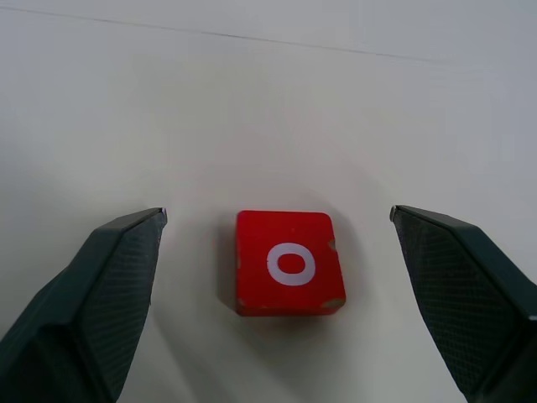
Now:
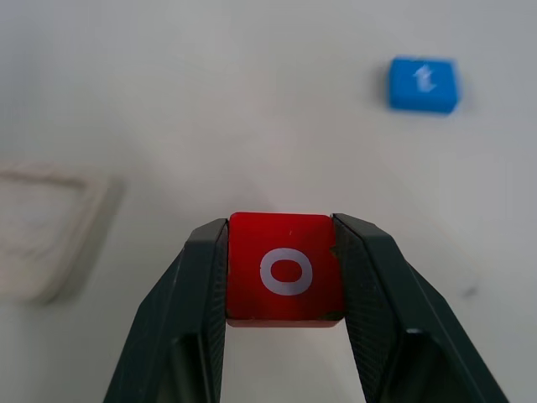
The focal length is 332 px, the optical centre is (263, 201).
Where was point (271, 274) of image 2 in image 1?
moved
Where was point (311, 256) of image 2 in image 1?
moved
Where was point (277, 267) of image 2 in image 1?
moved
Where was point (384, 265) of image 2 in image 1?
on the gripper
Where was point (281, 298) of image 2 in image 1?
moved
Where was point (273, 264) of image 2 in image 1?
moved
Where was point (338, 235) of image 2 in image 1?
on the gripper
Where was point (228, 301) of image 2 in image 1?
on the gripper
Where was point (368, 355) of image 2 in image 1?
on the gripper
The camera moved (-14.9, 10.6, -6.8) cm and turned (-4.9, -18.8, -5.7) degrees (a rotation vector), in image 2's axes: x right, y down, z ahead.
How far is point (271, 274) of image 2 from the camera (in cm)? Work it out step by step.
In image 1: it moved, so can't triangulate
Depth ≈ 9.2 cm
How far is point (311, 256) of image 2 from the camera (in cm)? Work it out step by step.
In image 1: it moved, so can't triangulate
Depth ≈ 9.4 cm
